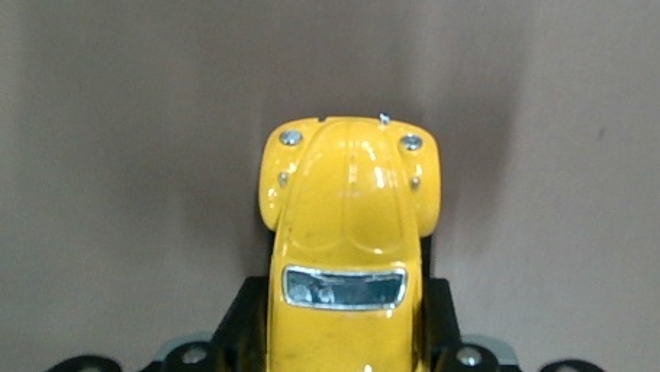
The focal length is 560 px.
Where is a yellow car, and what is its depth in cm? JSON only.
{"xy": [348, 191], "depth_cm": 13.6}
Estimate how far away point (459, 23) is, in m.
0.156
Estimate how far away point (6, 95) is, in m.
0.154
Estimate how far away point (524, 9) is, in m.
0.156
